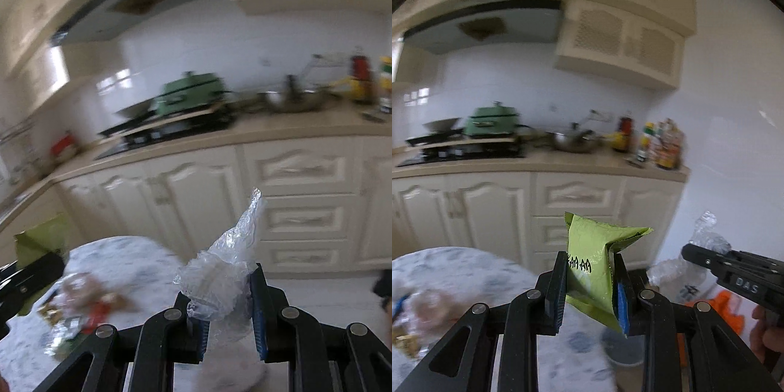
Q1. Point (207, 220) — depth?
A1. 100 centimetres

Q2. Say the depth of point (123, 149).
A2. 108 centimetres

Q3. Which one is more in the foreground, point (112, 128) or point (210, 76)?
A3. point (210, 76)

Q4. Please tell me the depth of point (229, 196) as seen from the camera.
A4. 88 centimetres

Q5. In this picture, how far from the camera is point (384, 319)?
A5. 64 centimetres

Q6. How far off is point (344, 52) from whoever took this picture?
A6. 81 centimetres

